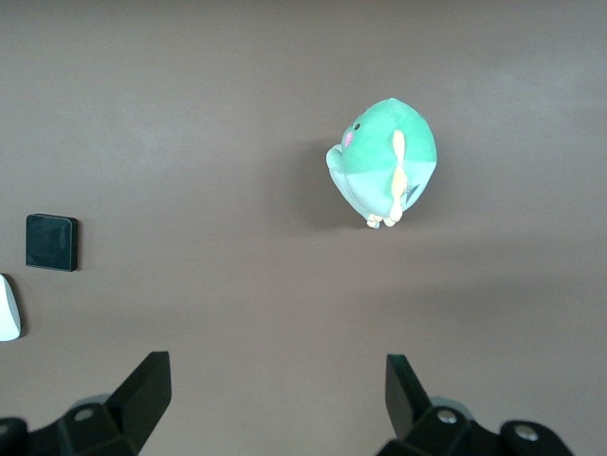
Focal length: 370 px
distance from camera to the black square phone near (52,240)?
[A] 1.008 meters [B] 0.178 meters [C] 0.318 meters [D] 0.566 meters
[D] 0.566 meters
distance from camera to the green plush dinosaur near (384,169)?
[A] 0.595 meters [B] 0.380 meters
[B] 0.380 meters
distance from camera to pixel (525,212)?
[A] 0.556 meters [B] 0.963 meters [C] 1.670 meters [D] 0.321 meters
[A] 0.556 meters
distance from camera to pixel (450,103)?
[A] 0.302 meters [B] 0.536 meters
[B] 0.536 meters
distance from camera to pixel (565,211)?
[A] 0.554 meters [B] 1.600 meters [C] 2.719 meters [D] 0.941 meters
[A] 0.554 meters
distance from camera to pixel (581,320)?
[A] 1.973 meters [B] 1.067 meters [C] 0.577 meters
[C] 0.577 meters
